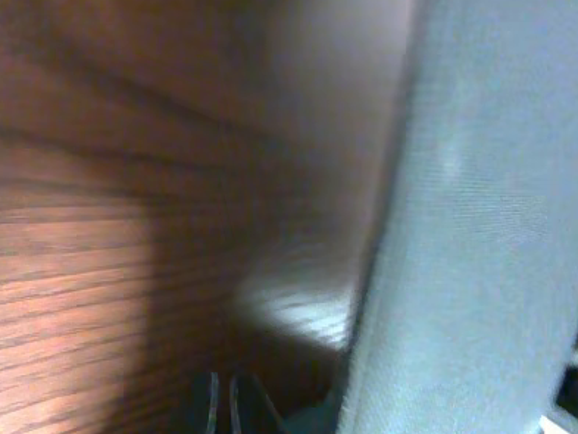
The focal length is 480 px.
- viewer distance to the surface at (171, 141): 5.7 inches.
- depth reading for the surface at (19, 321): 4.5 inches.
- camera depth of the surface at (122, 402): 5.8 inches.
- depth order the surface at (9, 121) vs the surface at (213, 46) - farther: The surface at (213, 46).
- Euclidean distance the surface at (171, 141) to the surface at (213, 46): 1.3 inches.
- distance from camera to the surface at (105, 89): 4.8 inches.
